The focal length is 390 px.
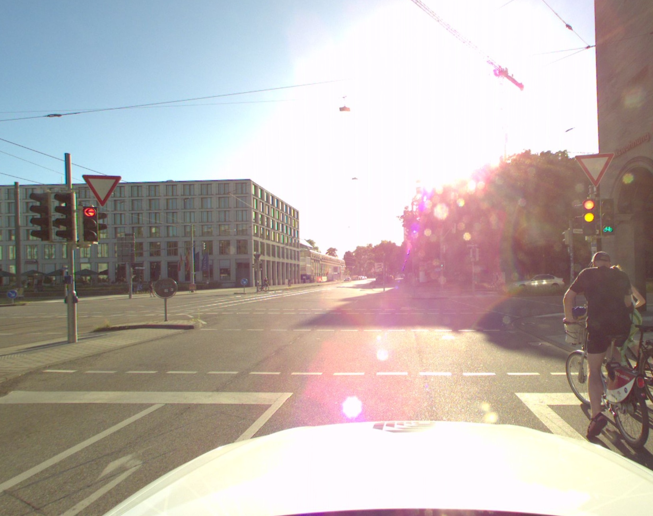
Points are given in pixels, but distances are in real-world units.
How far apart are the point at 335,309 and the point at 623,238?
12.1m

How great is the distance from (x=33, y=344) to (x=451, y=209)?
42446mm

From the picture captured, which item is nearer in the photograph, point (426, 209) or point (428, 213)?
point (428, 213)

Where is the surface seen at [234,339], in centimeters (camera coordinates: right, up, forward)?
(-218, -201, 1009)

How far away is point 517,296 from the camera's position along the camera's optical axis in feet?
71.5

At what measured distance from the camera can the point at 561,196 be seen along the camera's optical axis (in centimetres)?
3931

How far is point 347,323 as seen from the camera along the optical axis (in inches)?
512

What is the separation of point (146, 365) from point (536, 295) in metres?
21.5

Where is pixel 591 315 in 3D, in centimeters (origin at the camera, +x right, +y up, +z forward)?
(261, -56, 338)

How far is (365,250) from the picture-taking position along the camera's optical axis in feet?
260

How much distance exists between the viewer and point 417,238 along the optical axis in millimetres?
47078

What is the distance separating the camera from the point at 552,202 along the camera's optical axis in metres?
39.1

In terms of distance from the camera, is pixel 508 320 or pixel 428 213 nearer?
pixel 508 320

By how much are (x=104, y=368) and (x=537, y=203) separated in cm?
4188

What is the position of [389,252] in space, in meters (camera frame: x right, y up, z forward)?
(13.22, 1.02, 77.26)

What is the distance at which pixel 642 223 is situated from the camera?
11.8 meters

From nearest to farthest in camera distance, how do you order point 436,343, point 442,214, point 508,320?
point 436,343
point 508,320
point 442,214

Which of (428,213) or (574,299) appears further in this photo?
(428,213)

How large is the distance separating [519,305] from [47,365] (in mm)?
17056

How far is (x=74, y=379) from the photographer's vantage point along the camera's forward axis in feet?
22.1

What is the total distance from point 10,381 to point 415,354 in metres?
6.59

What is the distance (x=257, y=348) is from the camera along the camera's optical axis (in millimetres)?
8830

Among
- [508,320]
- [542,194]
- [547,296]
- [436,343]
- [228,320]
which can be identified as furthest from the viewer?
[542,194]
